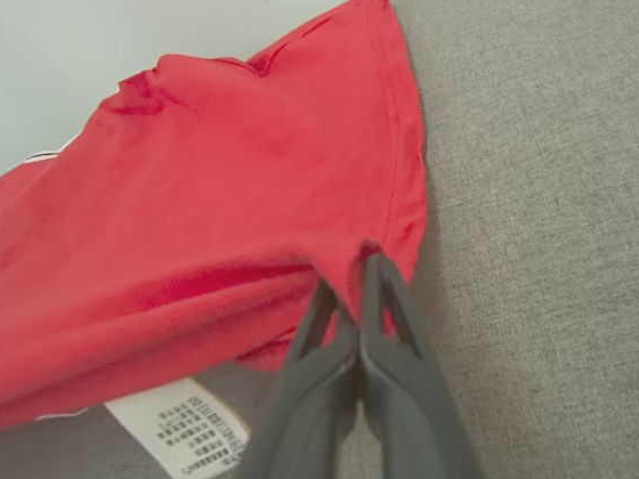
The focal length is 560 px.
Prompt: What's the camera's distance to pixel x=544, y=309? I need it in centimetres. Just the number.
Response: 15.7

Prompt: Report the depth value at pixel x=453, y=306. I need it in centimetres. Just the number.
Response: 17.4

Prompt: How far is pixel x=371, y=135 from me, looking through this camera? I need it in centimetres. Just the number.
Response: 24.3

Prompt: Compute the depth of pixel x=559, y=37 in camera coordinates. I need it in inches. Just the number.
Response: 9.3

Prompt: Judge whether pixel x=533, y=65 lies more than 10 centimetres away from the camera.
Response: yes

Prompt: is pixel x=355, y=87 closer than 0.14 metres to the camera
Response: no

